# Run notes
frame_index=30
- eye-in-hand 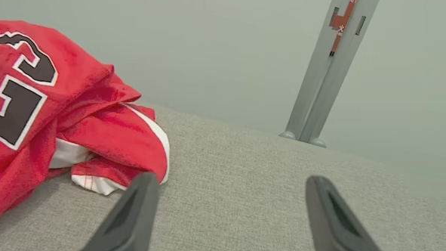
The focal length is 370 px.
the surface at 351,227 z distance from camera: 84 mm
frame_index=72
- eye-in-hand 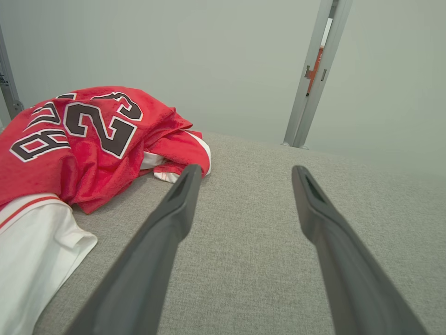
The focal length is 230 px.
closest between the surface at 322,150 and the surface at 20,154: The surface at 20,154
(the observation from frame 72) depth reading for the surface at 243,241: 243 mm
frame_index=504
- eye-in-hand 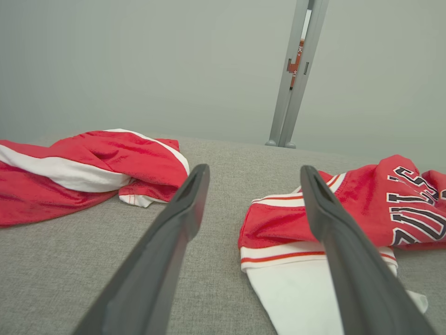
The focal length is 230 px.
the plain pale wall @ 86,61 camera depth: 652 mm
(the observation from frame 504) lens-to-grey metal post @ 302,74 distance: 638 mm
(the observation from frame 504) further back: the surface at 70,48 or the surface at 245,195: The surface at 70,48
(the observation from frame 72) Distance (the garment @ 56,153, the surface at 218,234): 178 mm
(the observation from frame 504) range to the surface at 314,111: 694 mm
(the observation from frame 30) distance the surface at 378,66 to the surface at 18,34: 642 mm
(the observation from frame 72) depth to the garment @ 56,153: 221 mm
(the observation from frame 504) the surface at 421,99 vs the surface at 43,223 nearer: The surface at 43,223
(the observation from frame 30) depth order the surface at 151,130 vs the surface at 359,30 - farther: The surface at 359,30
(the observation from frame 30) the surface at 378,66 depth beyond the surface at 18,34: 456 mm
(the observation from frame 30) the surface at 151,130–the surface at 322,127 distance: 553 mm
